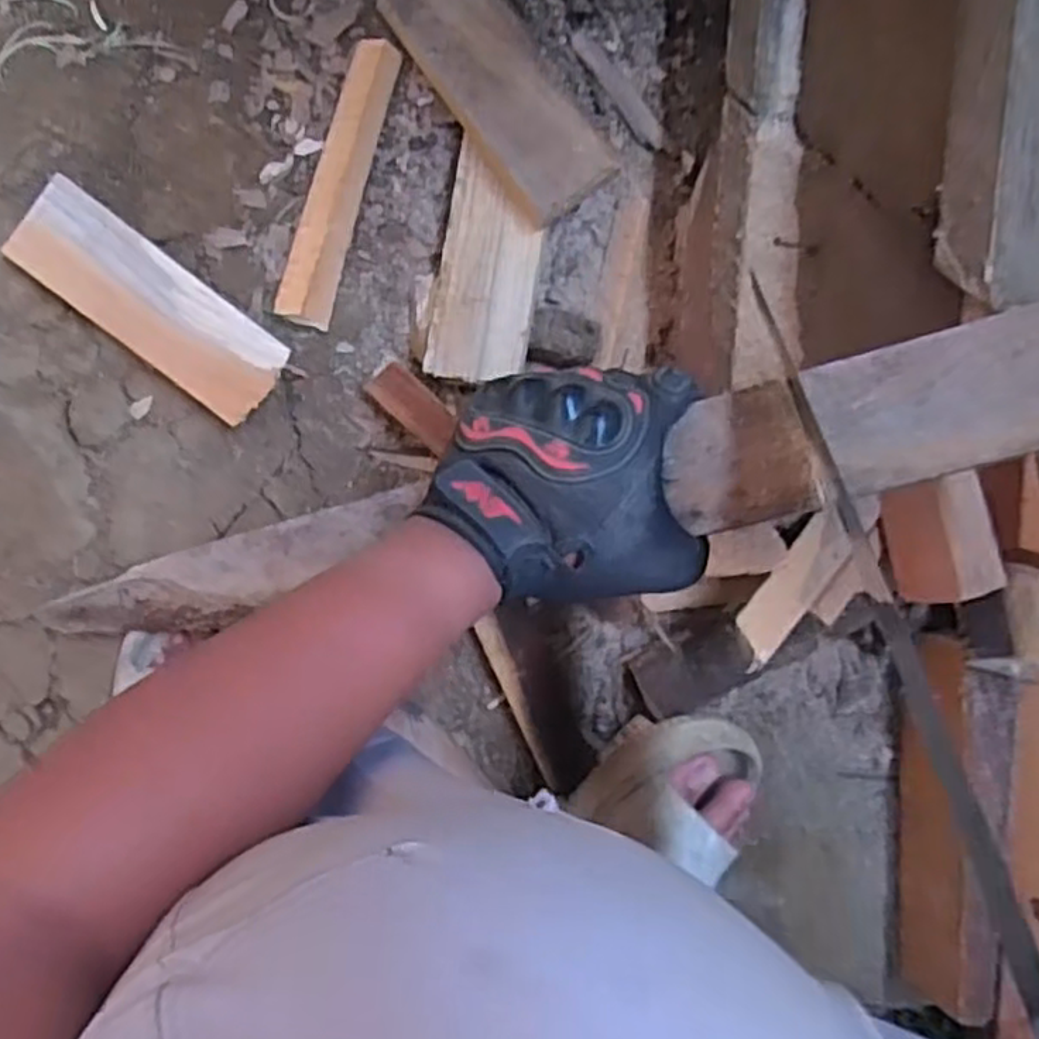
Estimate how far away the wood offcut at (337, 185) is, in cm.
57.1
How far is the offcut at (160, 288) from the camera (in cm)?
56.3
